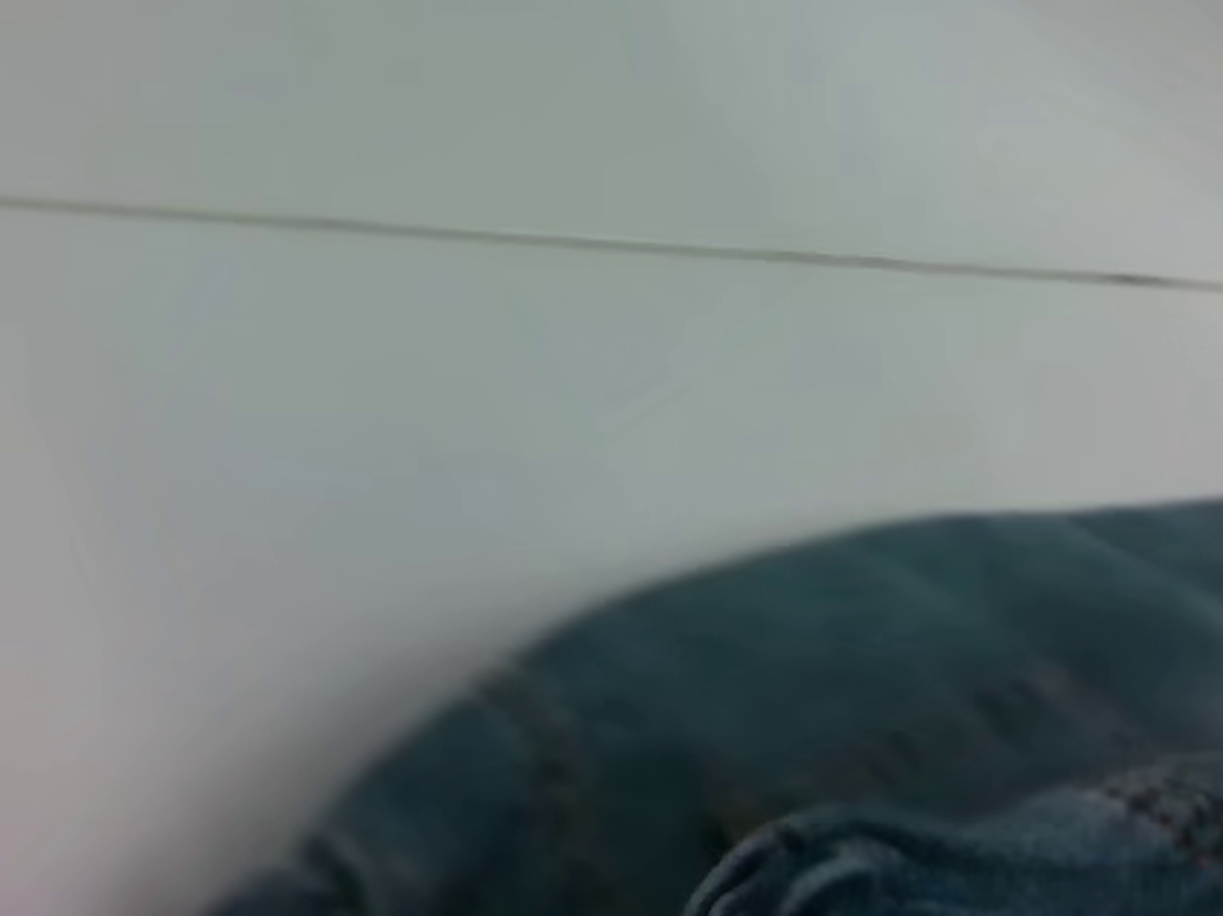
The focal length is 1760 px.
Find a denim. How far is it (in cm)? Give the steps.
Position in the image: (943, 671)
Edge pixels: (753, 560), (807, 833)
Apparent span = √((807 - 753)² + (833 - 560)²) = 278 px
Real span ≈ 5.5 cm
Distance = focal length · real span / apparent span = 1760 · 5.5 / 278 = 34.8 cm
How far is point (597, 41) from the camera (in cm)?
57.9
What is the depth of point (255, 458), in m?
0.368
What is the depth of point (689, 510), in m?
0.407
